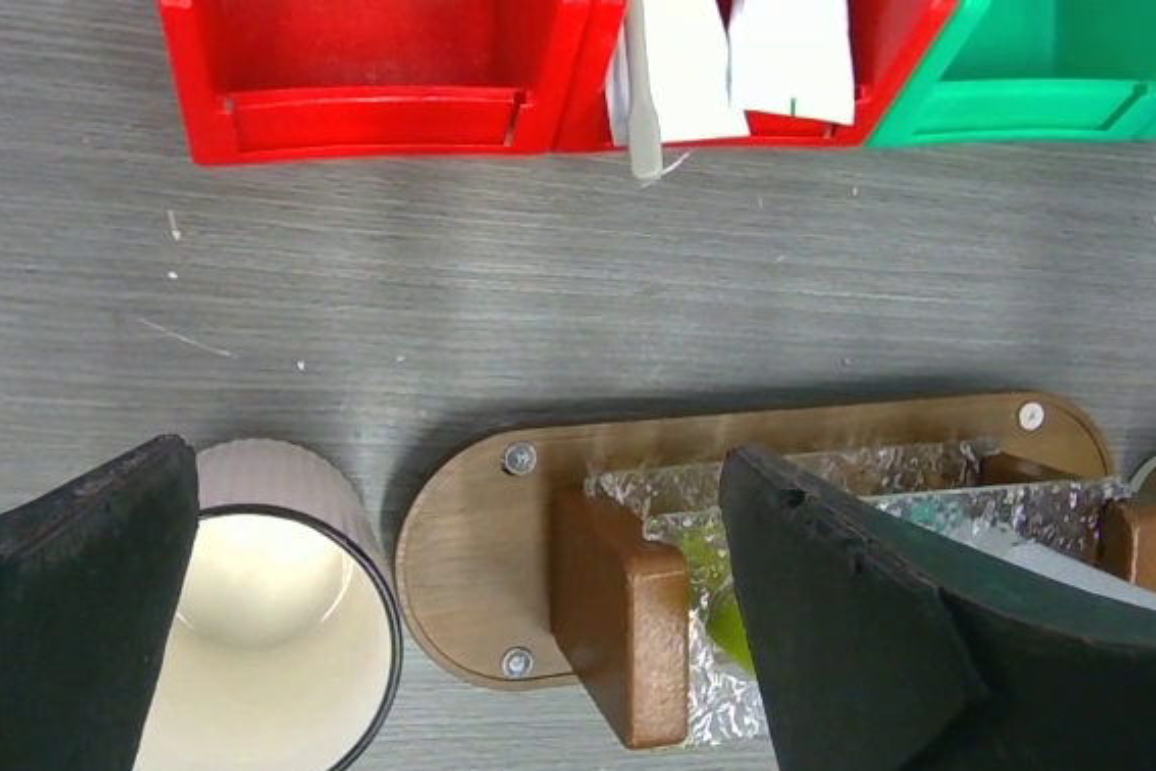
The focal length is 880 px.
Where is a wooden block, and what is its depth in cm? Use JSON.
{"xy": [618, 576], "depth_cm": 25.6}
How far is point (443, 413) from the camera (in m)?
0.341
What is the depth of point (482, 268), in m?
0.337
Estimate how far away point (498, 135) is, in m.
0.297
